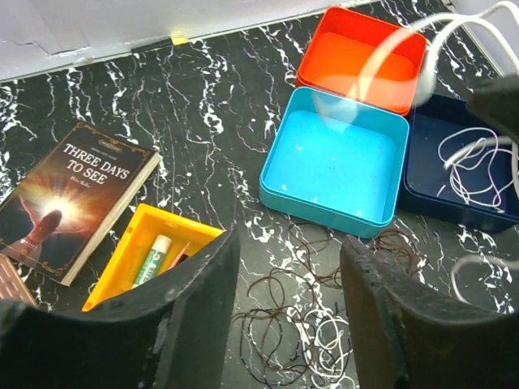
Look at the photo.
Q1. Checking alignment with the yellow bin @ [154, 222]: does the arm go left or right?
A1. left

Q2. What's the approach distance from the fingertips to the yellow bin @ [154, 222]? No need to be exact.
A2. approximately 17 cm

